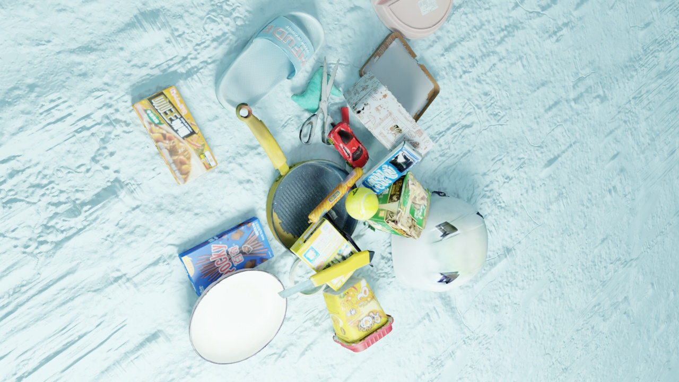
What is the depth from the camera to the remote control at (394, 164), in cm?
94.4
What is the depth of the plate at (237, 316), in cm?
89.7
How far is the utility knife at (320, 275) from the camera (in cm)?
93.1
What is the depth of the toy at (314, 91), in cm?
95.1
